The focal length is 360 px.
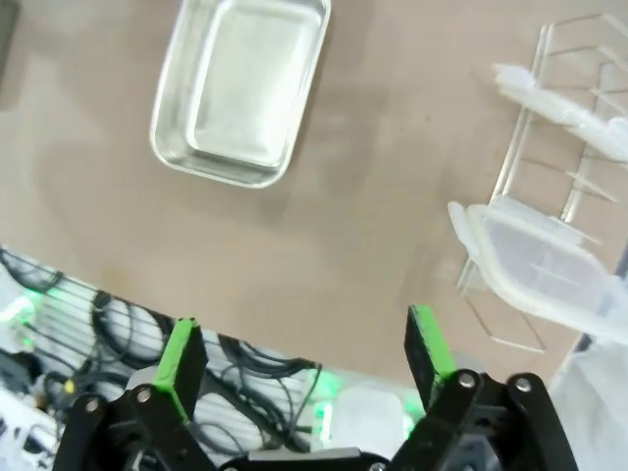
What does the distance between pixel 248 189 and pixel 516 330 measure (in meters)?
0.346

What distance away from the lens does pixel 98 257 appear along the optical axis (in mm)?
394

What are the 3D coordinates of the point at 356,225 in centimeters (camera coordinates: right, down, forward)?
(4.3, -1.6, 34.9)

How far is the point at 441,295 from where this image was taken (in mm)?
364

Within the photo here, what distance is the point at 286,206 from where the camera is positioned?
13.80 inches

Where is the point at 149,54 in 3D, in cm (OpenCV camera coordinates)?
(-17.2, -19.8, 31.2)

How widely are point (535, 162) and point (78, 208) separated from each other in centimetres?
52.5

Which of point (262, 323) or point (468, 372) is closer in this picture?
point (468, 372)

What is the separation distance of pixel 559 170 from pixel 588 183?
0.043m

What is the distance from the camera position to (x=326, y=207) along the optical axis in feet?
1.138

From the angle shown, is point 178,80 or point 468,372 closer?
point 468,372

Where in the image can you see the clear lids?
(545, 265)

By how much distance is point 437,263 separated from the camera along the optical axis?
35.3 cm

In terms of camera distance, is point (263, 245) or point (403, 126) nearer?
point (403, 126)

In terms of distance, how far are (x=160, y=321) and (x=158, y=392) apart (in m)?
0.524

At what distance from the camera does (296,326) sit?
393mm

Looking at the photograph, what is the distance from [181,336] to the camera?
121 mm

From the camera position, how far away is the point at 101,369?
0.622 m
